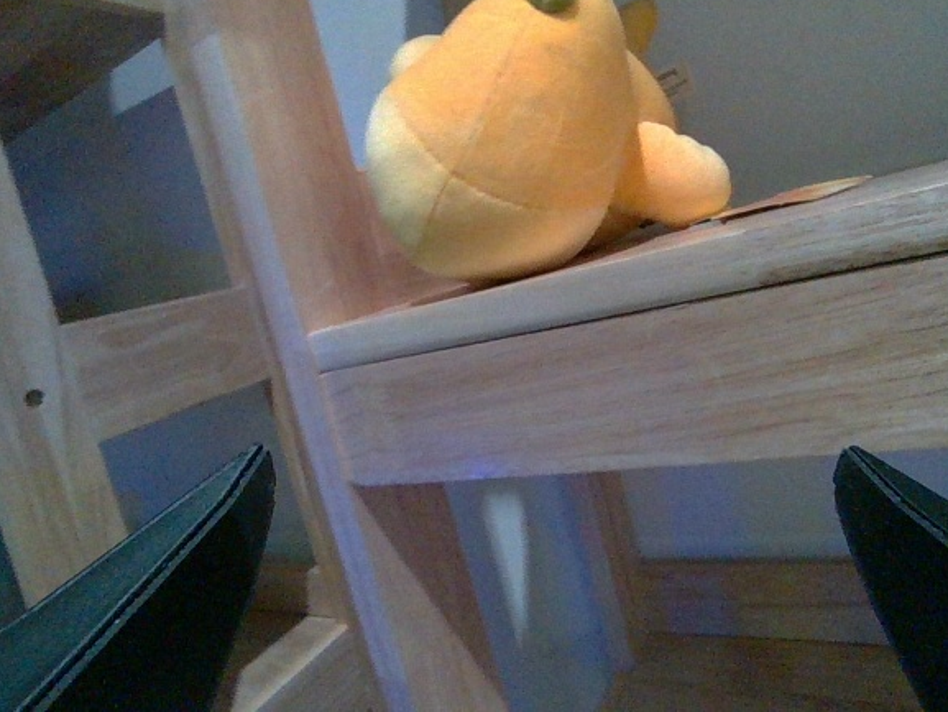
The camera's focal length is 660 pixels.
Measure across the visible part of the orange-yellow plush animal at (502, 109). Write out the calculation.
Actual size ≈ 9.5 cm
Opposite edges: (450, 26), (587, 244)
Apparent size = √((587 - 450)² + (244 - 26)²) = 257 px
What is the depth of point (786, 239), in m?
0.180
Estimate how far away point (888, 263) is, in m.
0.171
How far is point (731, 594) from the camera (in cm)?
52.4
